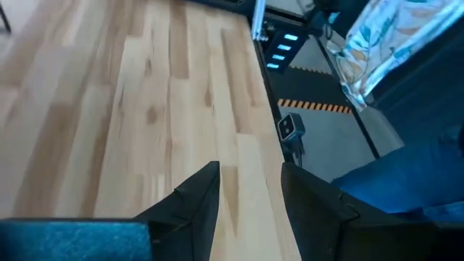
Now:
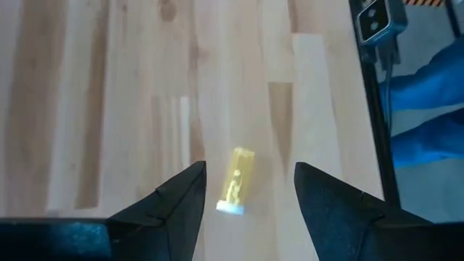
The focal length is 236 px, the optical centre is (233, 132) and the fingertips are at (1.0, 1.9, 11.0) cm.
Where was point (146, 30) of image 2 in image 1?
[136, 131]
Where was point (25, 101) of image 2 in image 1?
[37, 179]
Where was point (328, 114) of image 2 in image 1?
[264, 189]
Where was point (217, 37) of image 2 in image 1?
[186, 135]
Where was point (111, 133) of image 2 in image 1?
[103, 203]
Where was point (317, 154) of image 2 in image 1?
[257, 218]
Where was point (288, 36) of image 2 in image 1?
[234, 135]
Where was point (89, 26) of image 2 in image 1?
[95, 126]
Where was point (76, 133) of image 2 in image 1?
[75, 204]
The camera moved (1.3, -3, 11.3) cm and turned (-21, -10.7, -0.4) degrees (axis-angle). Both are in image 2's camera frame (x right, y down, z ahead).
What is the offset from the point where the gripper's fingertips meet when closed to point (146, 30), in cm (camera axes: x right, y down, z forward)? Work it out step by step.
In image 1: (136, 131)
Lens distortion: small
Without the rotation = (136, 131) rotated by (21, 10.7, 0.4) degrees = (180, 42)
Disparity in x = 180 - 146 = 34 px
Pixels from centre = 180 - 233 = -53 px
Depth = (focal length × move right - pixels from centre × move ahead) / disparity = (236 × 1.3 - (-53) × 11.3) / 34 = (306.8 - (-598.9)) / 34 = 905.7 / 34 = 26.6 cm
Right of the camera ≈ -10.0 cm
Down from the camera ≈ -11.7 cm
Offset = (right, down, depth) - fingertips = (-10.0, -11.7, 26.6) - (1.0, 1.9, 11.0) = (-11.0, -13.6, 15.6) cm
Between the fingers? no
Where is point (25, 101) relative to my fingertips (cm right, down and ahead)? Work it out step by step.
In image 1: (37, 179)
Lens distortion: small
Without the rotation = (37, 179) rotated by (21, 10.7, 0.4) degrees = (103, 90)
Disparity in x = 103 - 25 = 78 px
Pixels from centre = 103 - 233 = -130 px
Depth = (focal length × move right - pixels from centre × move ahead) / disparity = (236 × 1.3 - (-130) × 11.3) / 78 = (306.8 - (-1469)) / 78 = 1775.8 / 78 = 22.8 cm
Right of the camera ≈ -20.5 cm
Down from the camera ≈ -3.1 cm
Offset = (right, down, depth) - fingertips = (-20.5, -3.1, 22.8) - (1.0, 1.9, 11.0) = (-21.5, -5.0, 11.8) cm
Between the fingers? no
